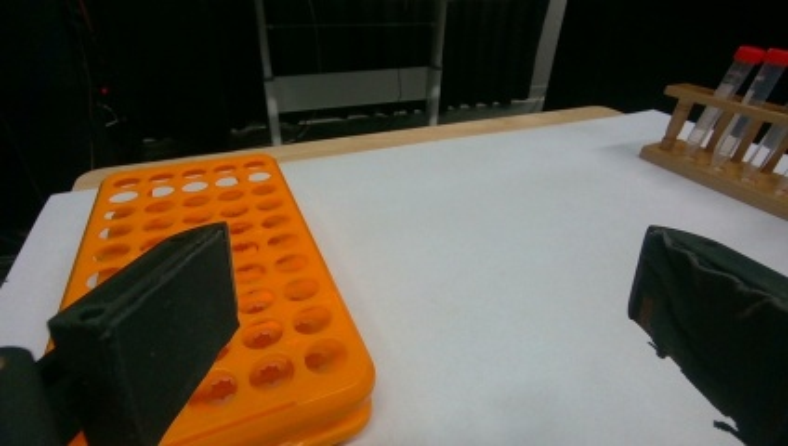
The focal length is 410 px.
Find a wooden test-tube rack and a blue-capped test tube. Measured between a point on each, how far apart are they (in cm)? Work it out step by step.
Wooden test-tube rack: at (757, 190), depth ≈ 39.1 cm
Blue-capped test tube: at (748, 56), depth ≈ 37.9 cm
Offset across the image ≈ 12.7 cm
Depth offset = 39.1 - 37.9 = 1.2 cm
Total distance = sqrt(offset across the image^2 + depth offset^2) = sqrt(12.7^2 + 1.2^2) = 12.8 cm
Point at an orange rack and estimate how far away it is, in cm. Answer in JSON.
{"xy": [283, 393], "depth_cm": 15.6}
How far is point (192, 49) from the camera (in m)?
1.460
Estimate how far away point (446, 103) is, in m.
2.486
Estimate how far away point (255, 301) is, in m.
0.199
